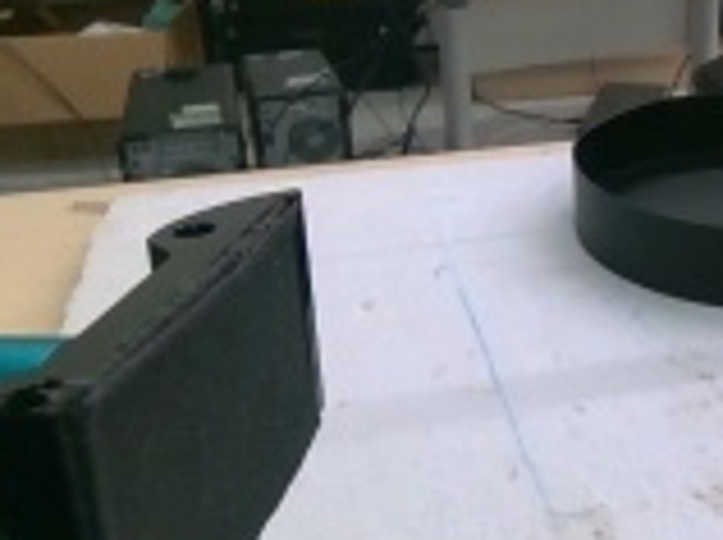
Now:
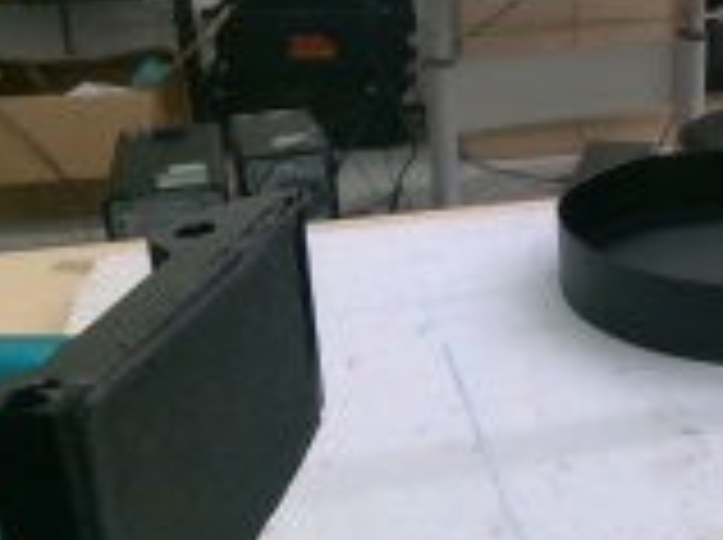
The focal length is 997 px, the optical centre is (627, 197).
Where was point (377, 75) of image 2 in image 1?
[389, 15]
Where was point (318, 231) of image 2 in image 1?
[331, 175]
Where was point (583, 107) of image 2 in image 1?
[596, 49]
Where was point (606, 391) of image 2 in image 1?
[622, 335]
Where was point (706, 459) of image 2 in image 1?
[722, 404]
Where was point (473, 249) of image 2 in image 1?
[488, 191]
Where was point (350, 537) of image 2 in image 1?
[369, 478]
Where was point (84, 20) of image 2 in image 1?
out of view
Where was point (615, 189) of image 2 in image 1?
[630, 133]
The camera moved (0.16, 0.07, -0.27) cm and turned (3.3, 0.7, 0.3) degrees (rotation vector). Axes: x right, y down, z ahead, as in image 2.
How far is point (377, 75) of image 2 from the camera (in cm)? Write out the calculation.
Same point in image 1: (389, 15)
Lens distortion: small
Without the rotation = (389, 15) rotated by (-3.3, -0.7, -0.3) degrees = (377, 75)
Parallax in x = 377 − 377 = 0 px, too small to triangulate
Depth by eye ≈ 277.4 cm
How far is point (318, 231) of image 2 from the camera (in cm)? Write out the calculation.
Same point in image 1: (331, 175)
Lens distortion: small
Without the rotation = (331, 175) rotated by (-3.3, -0.7, -0.3) degrees = (318, 234)
Parallax in y = 234 − 231 = 3 px, too small to triangulate
Depth by eye ≈ 46.7 cm
